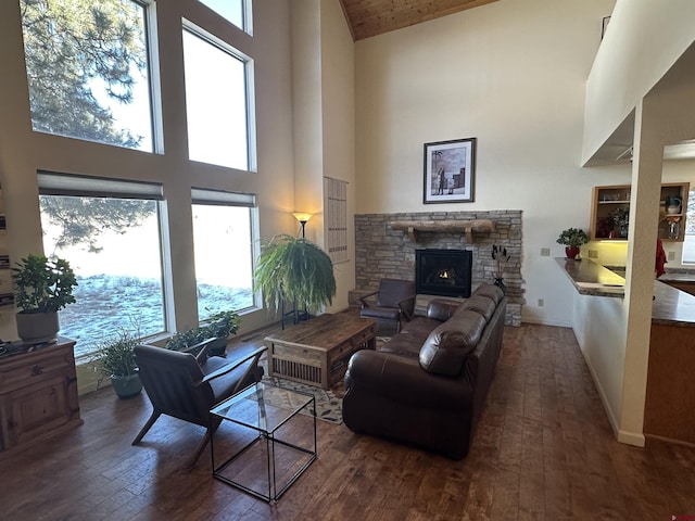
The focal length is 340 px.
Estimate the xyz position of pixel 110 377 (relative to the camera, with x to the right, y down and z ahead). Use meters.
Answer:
(-2.16, 1.06, 3.12)

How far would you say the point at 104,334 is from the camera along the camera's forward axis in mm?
3408

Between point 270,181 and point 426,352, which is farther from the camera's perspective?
point 270,181

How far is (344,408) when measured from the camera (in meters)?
2.50

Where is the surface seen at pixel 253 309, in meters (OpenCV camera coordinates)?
(-1.40, 0.74, 5.11)

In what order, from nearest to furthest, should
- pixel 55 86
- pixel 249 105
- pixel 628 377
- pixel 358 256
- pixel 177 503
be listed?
1. pixel 177 503
2. pixel 628 377
3. pixel 55 86
4. pixel 249 105
5. pixel 358 256

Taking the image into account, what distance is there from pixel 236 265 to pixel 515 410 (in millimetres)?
3853

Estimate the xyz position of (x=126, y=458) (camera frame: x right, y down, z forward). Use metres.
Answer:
(-1.47, 1.32, 2.28)

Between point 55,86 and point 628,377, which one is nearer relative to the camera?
point 628,377

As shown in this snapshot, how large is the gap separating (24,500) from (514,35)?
713 cm

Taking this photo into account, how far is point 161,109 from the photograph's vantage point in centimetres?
373

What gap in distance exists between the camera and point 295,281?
4383mm

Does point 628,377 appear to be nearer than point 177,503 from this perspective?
No

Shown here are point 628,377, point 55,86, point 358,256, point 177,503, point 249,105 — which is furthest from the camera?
point 358,256

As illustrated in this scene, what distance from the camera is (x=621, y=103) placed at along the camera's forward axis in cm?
268

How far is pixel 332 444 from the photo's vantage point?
241cm

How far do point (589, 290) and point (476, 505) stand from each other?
5.52ft

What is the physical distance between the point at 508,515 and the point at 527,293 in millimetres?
4066

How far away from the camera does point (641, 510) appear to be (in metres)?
1.81

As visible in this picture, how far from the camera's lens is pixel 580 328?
4266mm

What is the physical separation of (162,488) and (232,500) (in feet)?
1.48

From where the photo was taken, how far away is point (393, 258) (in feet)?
20.5

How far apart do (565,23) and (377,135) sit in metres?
3.08
